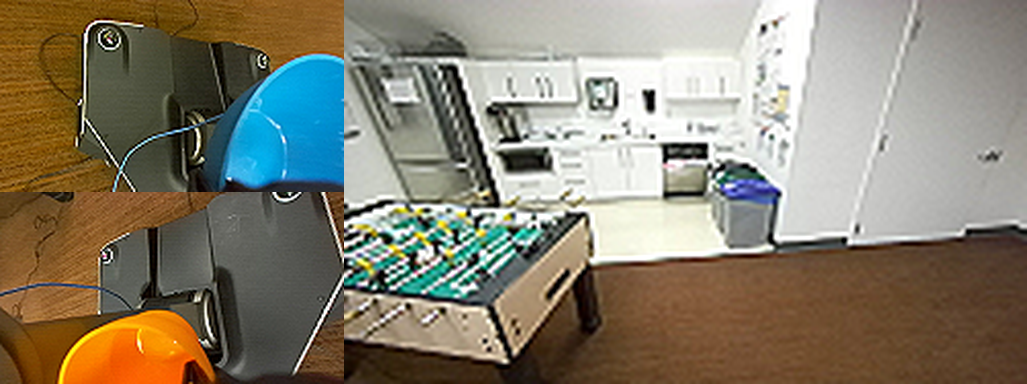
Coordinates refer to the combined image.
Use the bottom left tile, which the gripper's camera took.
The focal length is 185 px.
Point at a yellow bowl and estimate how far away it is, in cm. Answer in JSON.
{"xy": [138, 350], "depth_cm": 16.1}
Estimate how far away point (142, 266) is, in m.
0.568
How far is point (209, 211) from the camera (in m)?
0.471
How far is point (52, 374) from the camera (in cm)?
14.7
